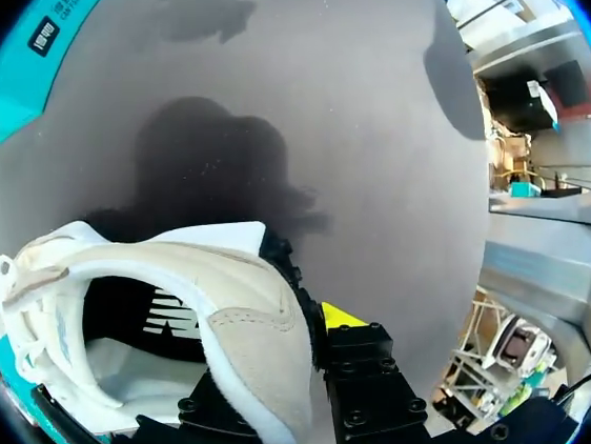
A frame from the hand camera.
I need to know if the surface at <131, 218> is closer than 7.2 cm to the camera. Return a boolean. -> False
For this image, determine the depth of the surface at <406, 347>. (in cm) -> Roughly 22.9 cm.
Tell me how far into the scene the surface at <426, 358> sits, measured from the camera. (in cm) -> Looks like 24.1 cm.
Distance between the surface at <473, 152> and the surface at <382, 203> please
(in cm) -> approx 17.3 cm
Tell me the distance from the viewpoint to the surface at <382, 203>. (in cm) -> That's 19.9 cm.
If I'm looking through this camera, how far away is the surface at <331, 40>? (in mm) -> It's roughly 173 mm from the lens.
